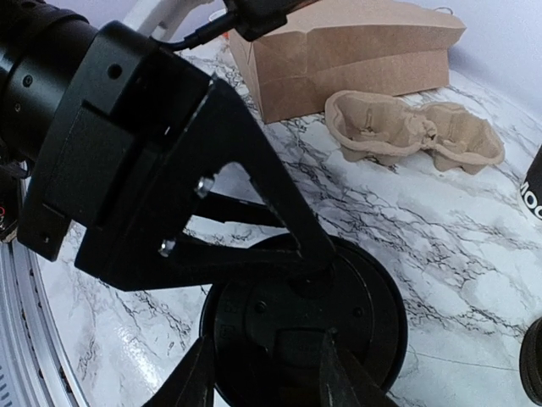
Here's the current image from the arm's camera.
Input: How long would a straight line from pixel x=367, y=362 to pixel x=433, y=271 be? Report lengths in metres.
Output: 0.165 m
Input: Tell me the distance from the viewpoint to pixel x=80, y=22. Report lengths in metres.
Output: 0.077 m
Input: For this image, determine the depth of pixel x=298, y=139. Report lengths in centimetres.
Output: 34.3 cm
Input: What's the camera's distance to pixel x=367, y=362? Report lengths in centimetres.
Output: 10.3 cm
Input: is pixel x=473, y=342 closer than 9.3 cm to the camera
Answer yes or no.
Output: no
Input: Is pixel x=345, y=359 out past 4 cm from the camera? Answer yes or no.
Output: yes
